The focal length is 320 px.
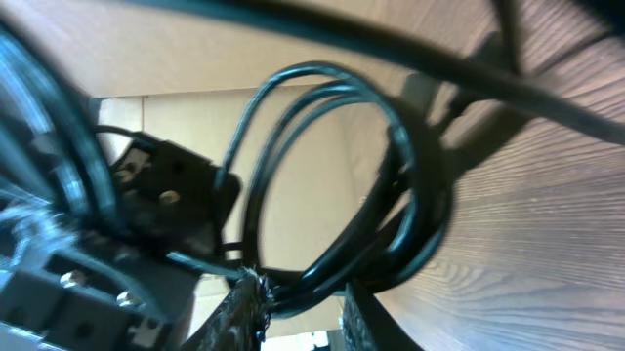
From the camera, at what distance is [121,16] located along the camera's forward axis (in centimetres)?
62.1

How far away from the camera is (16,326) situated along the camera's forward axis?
12.1 cm

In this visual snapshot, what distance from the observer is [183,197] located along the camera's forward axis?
155 millimetres

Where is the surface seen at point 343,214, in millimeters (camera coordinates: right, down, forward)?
(107, 129, 1017)

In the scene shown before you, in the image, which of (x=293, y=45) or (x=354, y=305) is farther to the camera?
(x=293, y=45)

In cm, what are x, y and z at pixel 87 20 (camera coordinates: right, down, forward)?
(-44.1, -30.4, 62.3)

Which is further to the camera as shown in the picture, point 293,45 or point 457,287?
point 293,45

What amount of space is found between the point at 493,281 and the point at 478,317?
78 millimetres

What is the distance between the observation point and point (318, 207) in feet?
3.327

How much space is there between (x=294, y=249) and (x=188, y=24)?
669mm

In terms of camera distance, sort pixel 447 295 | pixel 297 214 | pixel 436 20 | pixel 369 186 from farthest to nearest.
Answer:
1. pixel 297 214
2. pixel 369 186
3. pixel 447 295
4. pixel 436 20

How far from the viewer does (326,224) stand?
100.7 centimetres

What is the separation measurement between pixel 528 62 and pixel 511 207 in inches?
5.97

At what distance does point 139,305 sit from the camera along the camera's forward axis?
0.124 m

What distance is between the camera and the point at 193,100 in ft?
3.484

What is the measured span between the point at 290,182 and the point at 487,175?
0.698m

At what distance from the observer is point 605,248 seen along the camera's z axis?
0.252 meters
